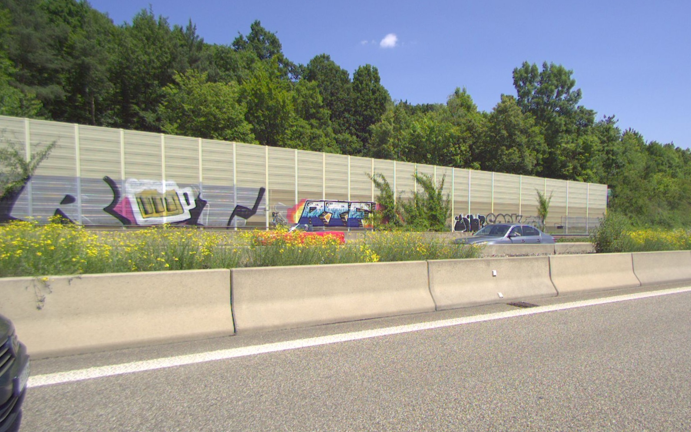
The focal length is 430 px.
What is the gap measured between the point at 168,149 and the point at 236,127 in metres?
10.4

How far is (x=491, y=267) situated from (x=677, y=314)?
3060 millimetres

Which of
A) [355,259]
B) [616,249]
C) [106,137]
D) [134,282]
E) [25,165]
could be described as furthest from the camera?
[106,137]

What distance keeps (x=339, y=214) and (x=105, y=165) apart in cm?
1440

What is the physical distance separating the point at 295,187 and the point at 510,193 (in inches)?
862

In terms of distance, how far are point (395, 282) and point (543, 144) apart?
44.5 meters

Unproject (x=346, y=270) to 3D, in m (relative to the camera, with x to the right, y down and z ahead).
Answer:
(0.02, 0.83, 6.74)

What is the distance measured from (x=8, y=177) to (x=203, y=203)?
9.04 m

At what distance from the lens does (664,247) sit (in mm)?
12392

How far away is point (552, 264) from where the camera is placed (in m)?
9.46

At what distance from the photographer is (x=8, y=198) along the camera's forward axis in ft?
66.2

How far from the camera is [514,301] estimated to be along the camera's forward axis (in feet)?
26.7

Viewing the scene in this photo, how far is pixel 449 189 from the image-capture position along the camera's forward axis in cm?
3517

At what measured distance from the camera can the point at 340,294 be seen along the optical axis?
666 cm

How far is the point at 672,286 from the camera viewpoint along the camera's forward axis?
34.3 ft

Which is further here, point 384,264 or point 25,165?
point 25,165

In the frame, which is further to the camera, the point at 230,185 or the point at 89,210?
the point at 230,185

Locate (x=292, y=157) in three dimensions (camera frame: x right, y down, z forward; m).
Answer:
(-3.43, -3.65, 27.71)

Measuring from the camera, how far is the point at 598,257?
34.4 ft

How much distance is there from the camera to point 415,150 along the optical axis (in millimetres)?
50100

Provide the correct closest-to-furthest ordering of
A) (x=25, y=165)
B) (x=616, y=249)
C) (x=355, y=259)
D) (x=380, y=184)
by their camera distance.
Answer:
(x=355, y=259), (x=616, y=249), (x=25, y=165), (x=380, y=184)

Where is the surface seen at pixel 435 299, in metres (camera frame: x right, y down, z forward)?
(1.56, 1.39, 7.43)
